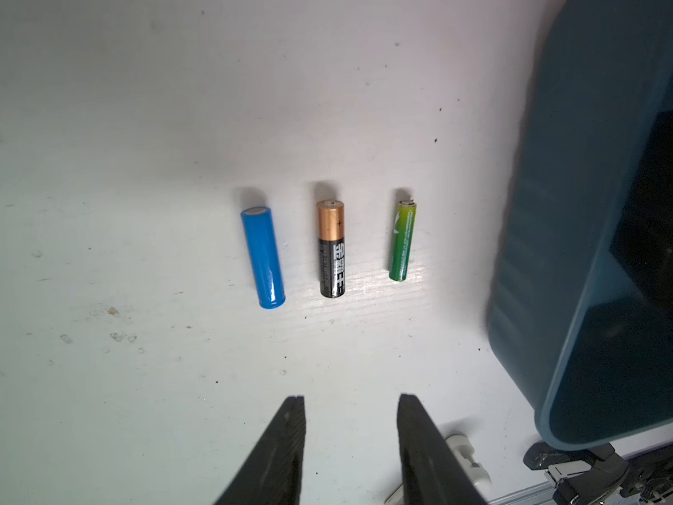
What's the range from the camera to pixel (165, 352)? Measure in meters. 0.166
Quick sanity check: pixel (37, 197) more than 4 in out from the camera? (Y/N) Y
